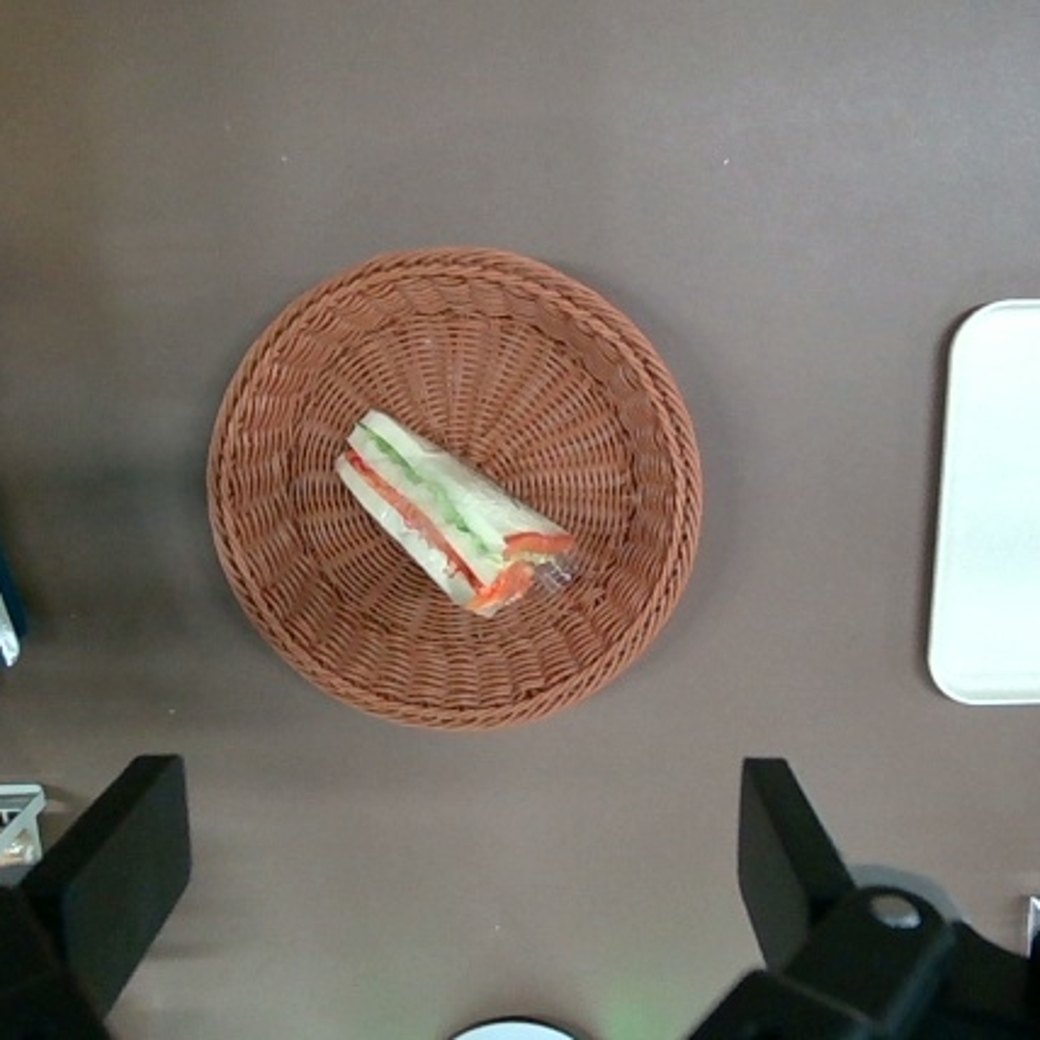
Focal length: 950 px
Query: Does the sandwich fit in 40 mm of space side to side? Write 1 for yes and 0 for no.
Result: 0
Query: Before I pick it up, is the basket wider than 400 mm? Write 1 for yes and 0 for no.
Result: 0
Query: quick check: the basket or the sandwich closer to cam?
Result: Of the sandwich and the basket, the one nearer the lens is the sandwich.
